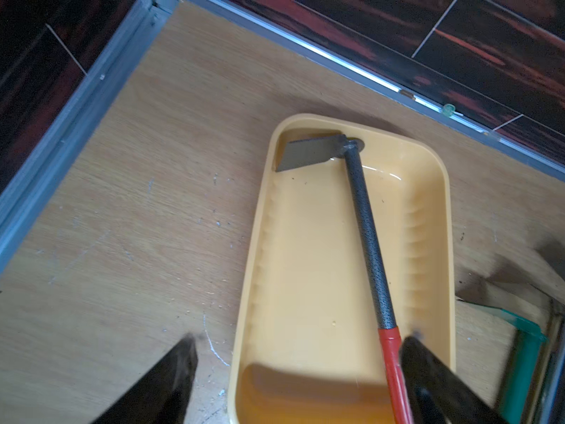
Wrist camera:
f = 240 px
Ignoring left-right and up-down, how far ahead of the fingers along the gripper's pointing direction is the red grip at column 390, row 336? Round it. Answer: about 5 inches
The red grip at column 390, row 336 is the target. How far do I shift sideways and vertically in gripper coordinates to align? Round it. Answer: right 5 inches, then down 6 inches
